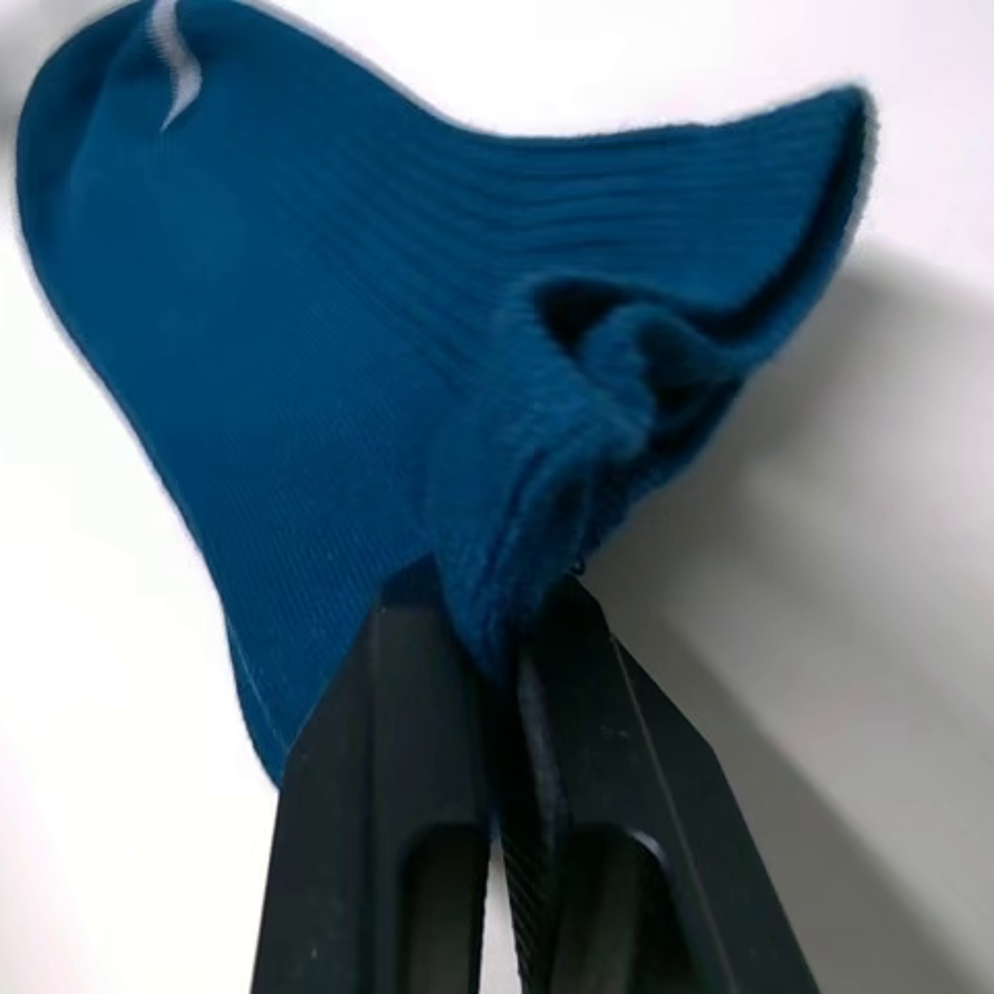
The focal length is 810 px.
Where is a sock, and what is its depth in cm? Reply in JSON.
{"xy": [390, 336], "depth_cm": 12.9}
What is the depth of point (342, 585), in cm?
11.4
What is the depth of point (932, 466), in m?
0.09
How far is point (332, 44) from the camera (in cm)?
17.3
